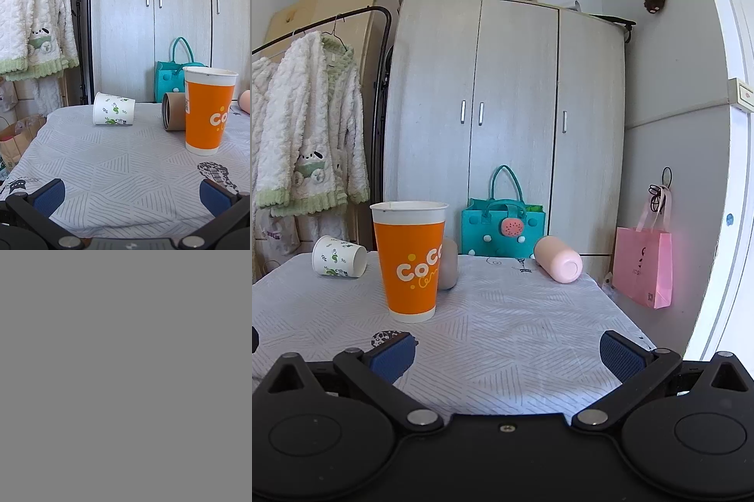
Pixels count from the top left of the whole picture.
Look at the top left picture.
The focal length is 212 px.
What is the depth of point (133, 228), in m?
0.20
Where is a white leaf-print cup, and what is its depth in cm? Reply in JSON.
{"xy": [113, 109], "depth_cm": 41.6}
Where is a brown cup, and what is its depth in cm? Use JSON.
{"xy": [173, 112], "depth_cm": 38.4}
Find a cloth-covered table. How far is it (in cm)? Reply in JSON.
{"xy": [127, 172], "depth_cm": 29.3}
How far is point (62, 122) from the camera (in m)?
0.46
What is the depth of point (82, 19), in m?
1.05
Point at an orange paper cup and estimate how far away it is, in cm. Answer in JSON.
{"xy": [209, 111], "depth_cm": 29.6}
